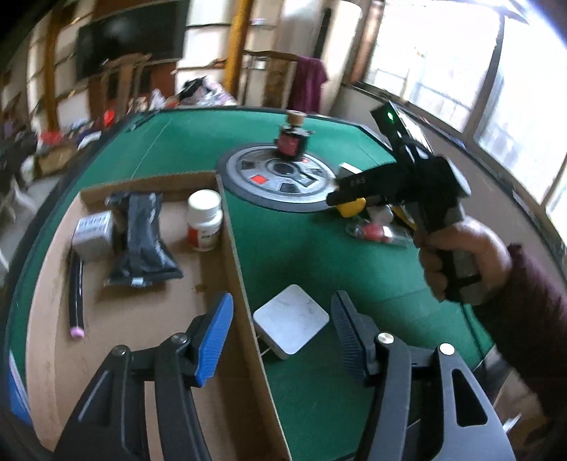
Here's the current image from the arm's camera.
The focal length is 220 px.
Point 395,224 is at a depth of 30.1 centimetres.
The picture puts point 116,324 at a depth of 13.9 centimetres.
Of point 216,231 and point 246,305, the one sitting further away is point 216,231.
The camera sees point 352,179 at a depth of 21.1 centimetres.
